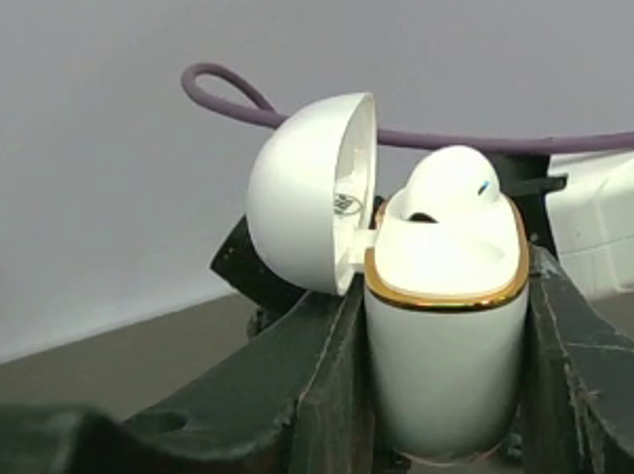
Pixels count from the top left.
Distance, the spot at pixel column 380, row 317 to the spot at pixel column 135, row 403, in centimeters? Tell me briefly.

59.1 cm or so.

Distance, the spot at pixel column 199, row 445 to the spot at pixel column 472, row 333, in centimeters? Tell me briefly.

4.6 cm or so.

Distance, the spot at pixel column 437, row 190 to the spot at pixel column 626, row 348, in centimeters? Tell me briefly.

4.1 cm or so.

So how far away from us is the spot at pixel column 199, row 445 in this picture, in centimeters? Tell me briefly.

I'd estimate 6.9 cm.

What's the camera's distance to the spot at pixel column 380, row 317, in centimeters? Tell me briefly.

The spot at pixel column 380, row 317 sits about 10.9 cm away.

Who's farther from the camera here, the spot at pixel column 135, row 403 or the spot at pixel column 626, row 348? Tell me briefly.

My answer is the spot at pixel column 135, row 403.

